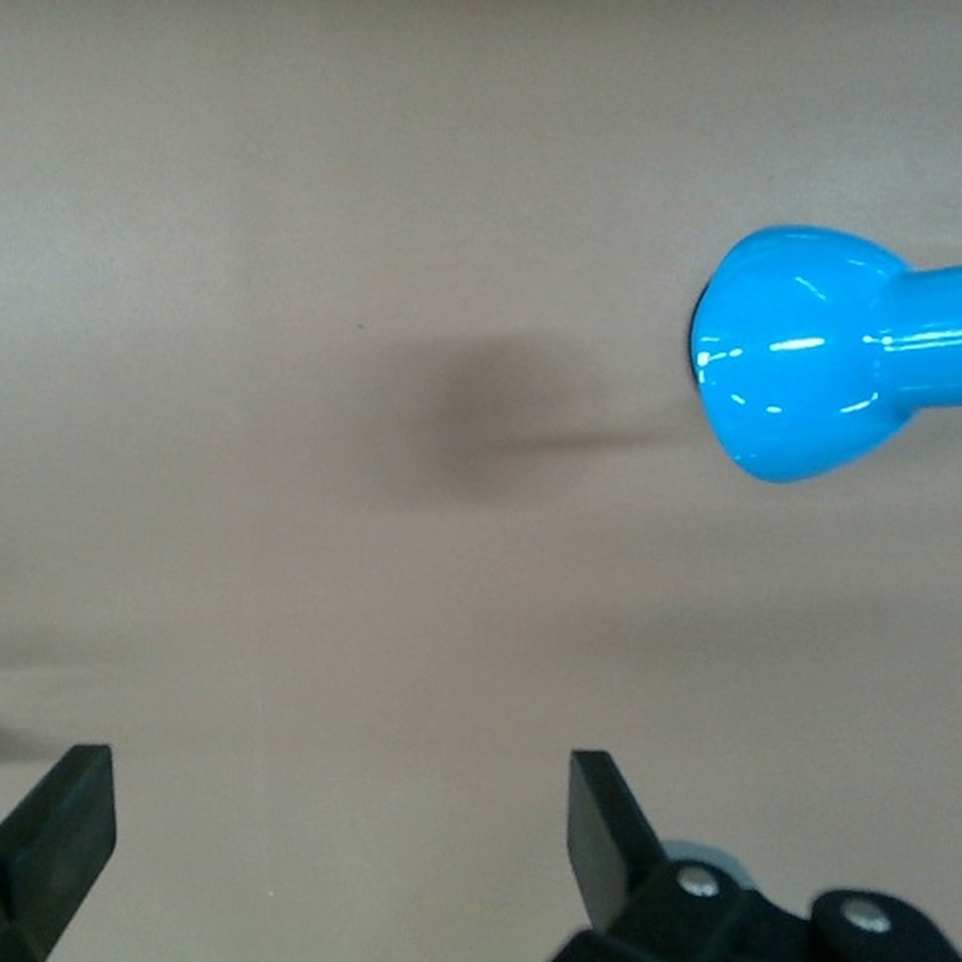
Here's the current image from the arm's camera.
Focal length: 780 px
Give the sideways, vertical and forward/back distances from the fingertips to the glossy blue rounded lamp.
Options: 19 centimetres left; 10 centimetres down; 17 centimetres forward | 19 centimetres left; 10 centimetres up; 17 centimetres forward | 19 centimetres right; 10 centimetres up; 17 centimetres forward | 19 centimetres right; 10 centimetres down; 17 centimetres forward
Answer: 19 centimetres right; 10 centimetres up; 17 centimetres forward
